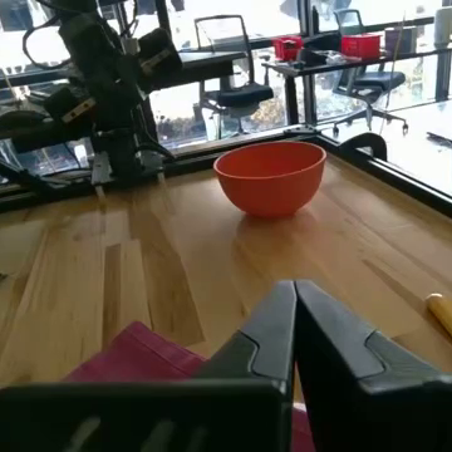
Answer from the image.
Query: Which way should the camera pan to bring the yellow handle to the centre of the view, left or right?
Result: right
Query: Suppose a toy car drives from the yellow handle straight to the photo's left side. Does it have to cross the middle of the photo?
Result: yes
